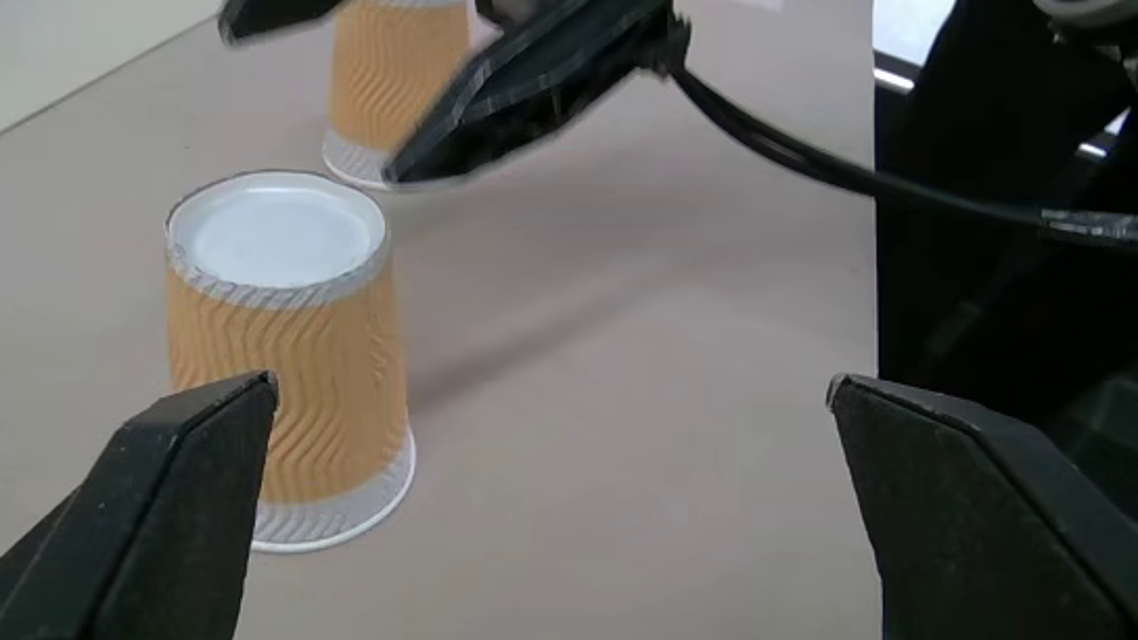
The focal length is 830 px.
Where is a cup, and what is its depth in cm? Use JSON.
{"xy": [281, 283], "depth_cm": 18.6}
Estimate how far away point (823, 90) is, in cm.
50.4
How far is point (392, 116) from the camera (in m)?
0.35
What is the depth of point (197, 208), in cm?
20.6
